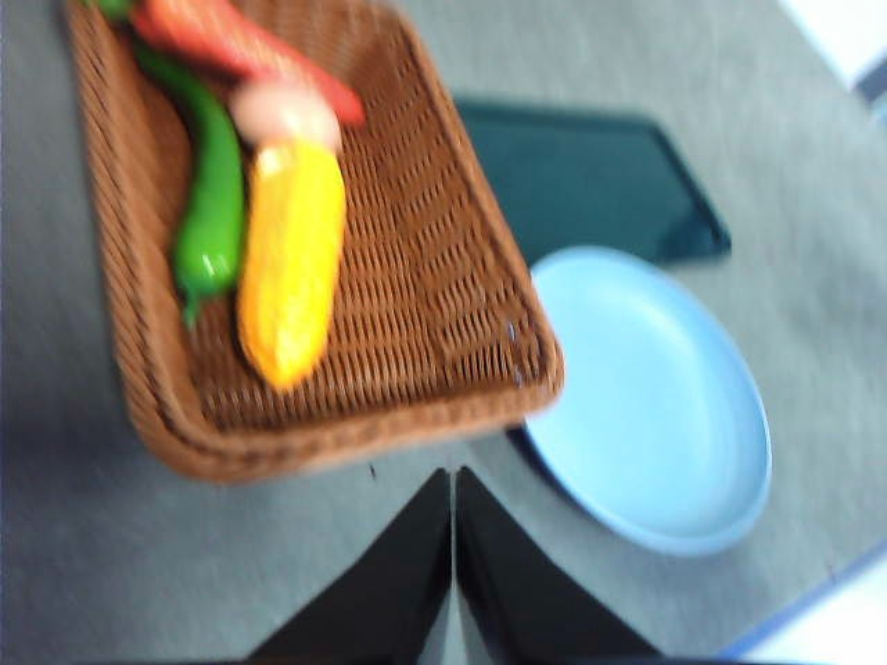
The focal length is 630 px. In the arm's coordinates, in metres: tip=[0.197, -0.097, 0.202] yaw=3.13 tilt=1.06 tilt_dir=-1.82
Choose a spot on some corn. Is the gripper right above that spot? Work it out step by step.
Corn: pixel (288, 265)
Spot straight below the gripper: (279, 659)
Gap right in the picture ~ -0.034 m
Gap up in the picture ~ 0.146 m
Picture right, in the arm's axes = (cos(yaw), sin(yaw)) = (cos(3.13), sin(3.13)) = (-1.000, 0.012)
Picture up, in the arm's axes = (-sin(yaw), cos(yaw)) = (-0.012, -1.000)
Move = gap right * picture right + gap up * picture up = -0.034 * (-1.000, 0.012) + 0.146 * (-0.012, -1.000) = (0.032, -0.146) m
New position = tip + move = (0.197, -0.097) + (0.032, -0.146) = (0.229, -0.243) m
Length of the move = sqrt(0.032**2 + (-0.146)**2) = 0.149 m
Lined up (within 0.02 m)? 0.149 >= 0.02, so no
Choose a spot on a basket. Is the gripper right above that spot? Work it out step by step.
Basket: pixel (458, 277)
Spot straight below the gripper: (279, 659)
Gap right in the picture ~ 0.060 m
Gap up in the picture ~ 0.191 m
Picture right, in the arm's axes = (cos(yaw), sin(yaw)) = (cos(3.13), sin(3.13)) = (-1.000, 0.012)
Picture up, in the arm's axes = (-sin(yaw), cos(yaw)) = (-0.012, -1.000)
Move = gap right * picture right + gap up * picture up = 0.060 * (-1.000, 0.012) + 0.191 * (-0.012, -1.000) = (-0.062, -0.190) m
New position = tip + move = (0.197, -0.097) + (-0.062, -0.190) = (0.135, -0.287) m
Length of the move = sqrt((-0.062)**2 + (-0.190)**2) = 0.200 m
Lined up (within 0.02 m)? 0.200 >= 0.02, so no
